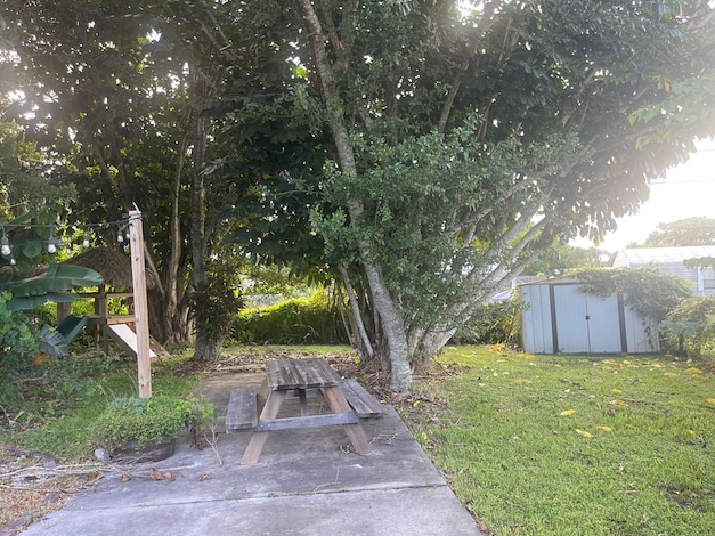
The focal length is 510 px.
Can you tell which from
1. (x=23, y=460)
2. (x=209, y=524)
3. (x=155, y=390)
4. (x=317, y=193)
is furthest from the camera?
(x=155, y=390)

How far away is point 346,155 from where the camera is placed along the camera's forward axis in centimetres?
646

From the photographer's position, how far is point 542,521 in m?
3.15

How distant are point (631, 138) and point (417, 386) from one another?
4592 millimetres

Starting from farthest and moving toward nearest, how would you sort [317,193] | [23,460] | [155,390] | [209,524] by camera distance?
[155,390] → [317,193] → [23,460] → [209,524]

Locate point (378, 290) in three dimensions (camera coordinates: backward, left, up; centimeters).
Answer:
(-669, -27, -29)

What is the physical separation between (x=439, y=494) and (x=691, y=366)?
7035 mm

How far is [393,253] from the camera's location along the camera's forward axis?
20.5ft

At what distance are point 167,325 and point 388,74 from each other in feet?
29.7

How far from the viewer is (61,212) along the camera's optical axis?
1068 centimetres

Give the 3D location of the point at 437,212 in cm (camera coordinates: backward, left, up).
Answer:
(-607, -94, 65)

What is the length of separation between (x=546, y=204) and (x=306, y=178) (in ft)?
11.7

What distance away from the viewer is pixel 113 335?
35.5 ft

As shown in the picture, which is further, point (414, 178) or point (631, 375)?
point (631, 375)

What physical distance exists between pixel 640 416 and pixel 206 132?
28.7ft

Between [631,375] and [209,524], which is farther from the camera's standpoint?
[631,375]

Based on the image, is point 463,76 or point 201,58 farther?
point 201,58

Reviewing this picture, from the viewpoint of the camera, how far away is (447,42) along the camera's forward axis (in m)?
6.77

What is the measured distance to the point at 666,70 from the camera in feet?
19.8

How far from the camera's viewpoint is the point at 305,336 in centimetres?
1452

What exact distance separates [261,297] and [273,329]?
3.08 meters

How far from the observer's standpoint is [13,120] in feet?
29.1

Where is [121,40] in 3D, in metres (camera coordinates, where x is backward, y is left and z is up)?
(-8.22, 3.77, 3.64)
